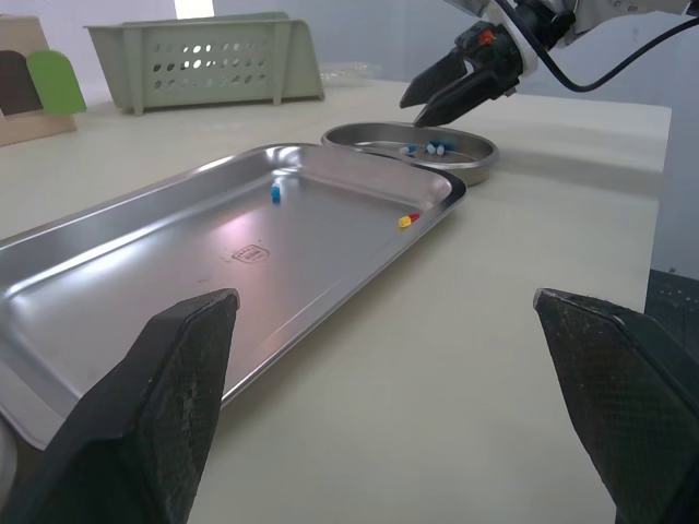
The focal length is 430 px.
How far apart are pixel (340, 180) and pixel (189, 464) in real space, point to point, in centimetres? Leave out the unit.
34.3

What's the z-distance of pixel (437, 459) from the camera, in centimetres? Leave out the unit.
16.1

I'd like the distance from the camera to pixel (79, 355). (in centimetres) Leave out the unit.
21.6

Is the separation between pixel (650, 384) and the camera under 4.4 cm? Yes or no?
no

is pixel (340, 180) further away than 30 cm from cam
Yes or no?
yes

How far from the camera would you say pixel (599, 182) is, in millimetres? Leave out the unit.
399

